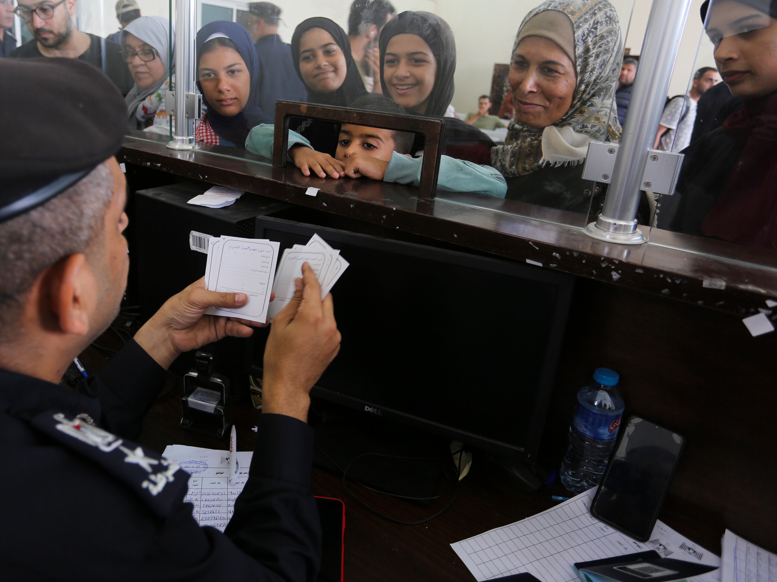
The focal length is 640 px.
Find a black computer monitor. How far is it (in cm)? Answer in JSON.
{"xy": [442, 338], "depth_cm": 97.6}
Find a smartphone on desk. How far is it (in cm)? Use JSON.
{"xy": [637, 477], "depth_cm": 93.2}
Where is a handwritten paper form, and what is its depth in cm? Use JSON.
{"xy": [211, 482], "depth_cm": 97.8}
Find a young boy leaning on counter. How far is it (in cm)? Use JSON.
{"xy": [378, 154], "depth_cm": 115.2}
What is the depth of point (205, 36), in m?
1.471
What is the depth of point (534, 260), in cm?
87.1
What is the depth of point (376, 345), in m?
1.029
